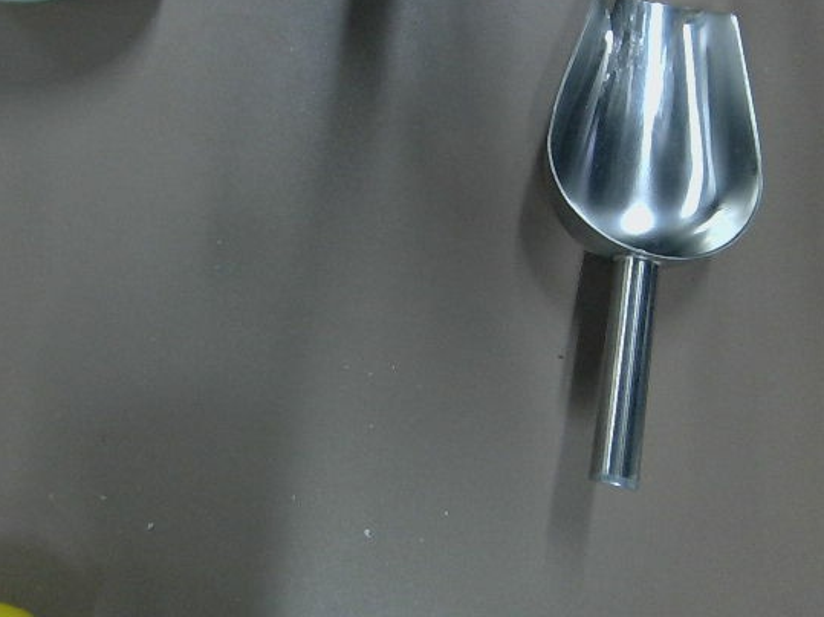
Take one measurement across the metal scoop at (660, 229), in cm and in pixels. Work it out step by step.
Physical size ≈ 7.4 cm
Edge pixels: (580, 241), (751, 217)
Size in the image = √((751 - 580)² + (241 - 217)²) = 173 px
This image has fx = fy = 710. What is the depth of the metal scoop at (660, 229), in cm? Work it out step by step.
Distance from the camera = focal length × physical size / size in the image = 710 × 7.4 / 173 = 30.4 cm
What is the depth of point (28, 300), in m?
0.326
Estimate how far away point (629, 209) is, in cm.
32.2
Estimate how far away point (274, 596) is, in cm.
31.6
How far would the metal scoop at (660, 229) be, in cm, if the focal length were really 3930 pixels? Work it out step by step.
Distance from the camera = focal length × physical size / size in the image = 3930 × 7.4 / 173 = 168.1 cm
